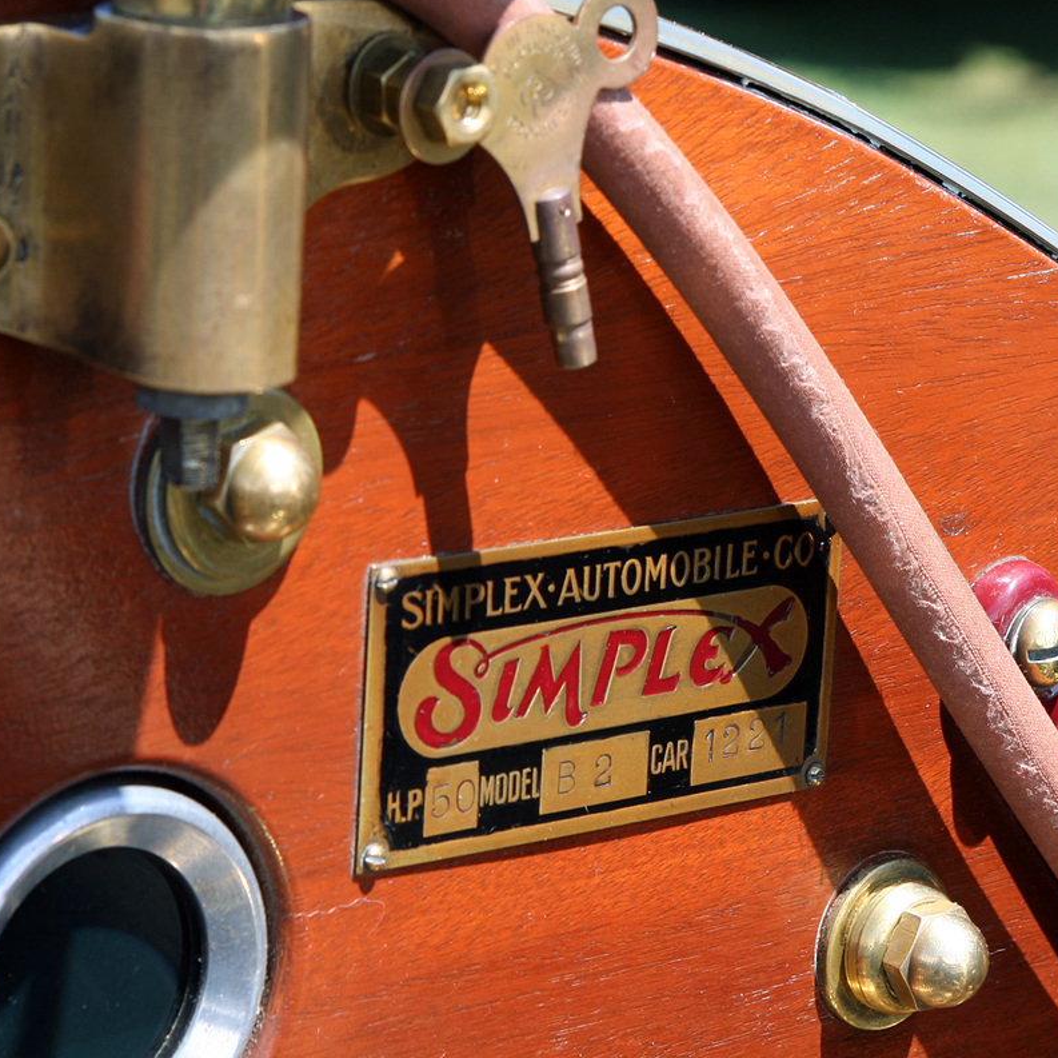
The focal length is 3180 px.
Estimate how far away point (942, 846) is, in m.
0.691
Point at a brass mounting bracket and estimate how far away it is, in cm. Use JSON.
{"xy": [87, 174], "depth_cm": 54.4}
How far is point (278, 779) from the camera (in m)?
0.599
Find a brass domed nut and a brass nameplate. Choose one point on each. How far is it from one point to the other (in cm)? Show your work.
Brass domed nut: at (234, 499), depth ≈ 57.1 cm
Brass nameplate: at (595, 683), depth ≈ 62.8 cm
Gap in the image plane ≈ 7.4 cm
Depth gap = 62.8 − 57.1 = 5.7 cm
Straight-line distance = √(gap in the image plane² + depth gap²) = √(7.4² + 5.7²) = 9.3 cm
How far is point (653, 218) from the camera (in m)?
0.607
